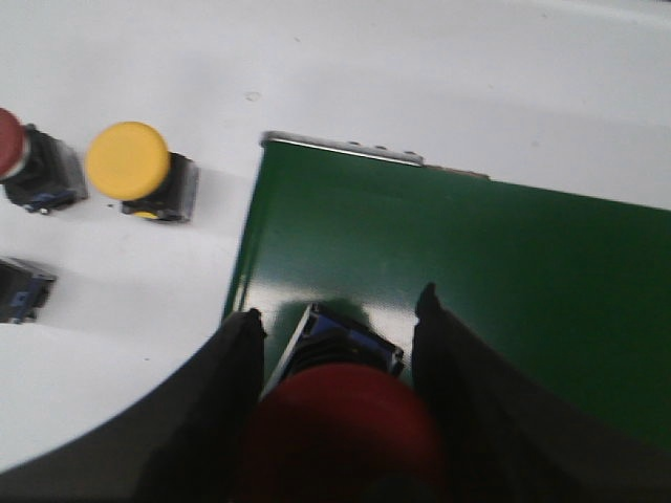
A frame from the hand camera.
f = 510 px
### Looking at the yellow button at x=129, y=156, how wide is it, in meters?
0.038

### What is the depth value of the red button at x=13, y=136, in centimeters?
24.5

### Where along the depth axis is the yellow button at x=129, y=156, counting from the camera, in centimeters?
24.2

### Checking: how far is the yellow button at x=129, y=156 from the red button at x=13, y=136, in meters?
0.057

